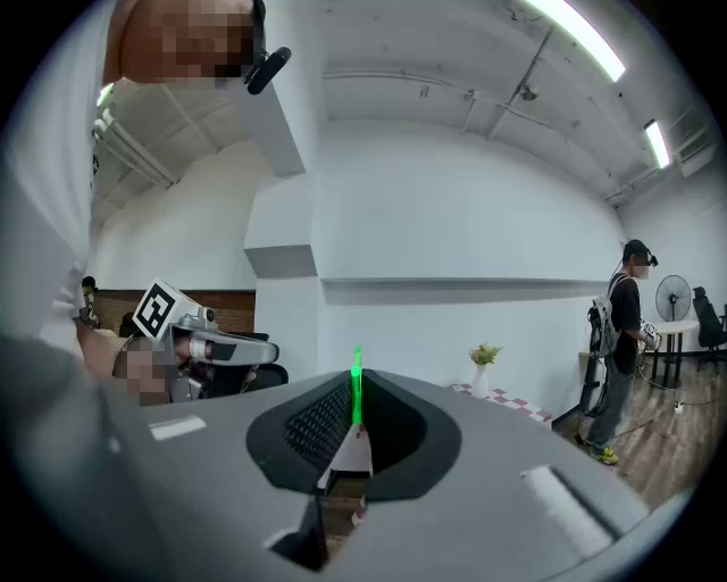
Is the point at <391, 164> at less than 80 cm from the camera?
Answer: no
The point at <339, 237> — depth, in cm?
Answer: 104.4 cm
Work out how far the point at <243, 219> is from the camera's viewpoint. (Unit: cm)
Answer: 111.3 cm
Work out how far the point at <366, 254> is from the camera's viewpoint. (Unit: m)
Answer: 1.020 m
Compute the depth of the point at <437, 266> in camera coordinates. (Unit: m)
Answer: 0.997 m
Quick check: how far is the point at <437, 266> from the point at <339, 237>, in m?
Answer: 0.639 m
